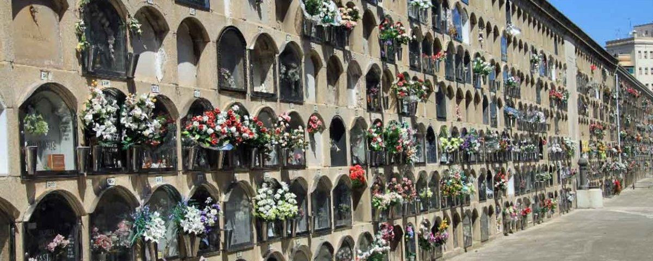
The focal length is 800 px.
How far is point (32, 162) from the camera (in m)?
8.336
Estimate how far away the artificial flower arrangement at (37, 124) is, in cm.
863.3
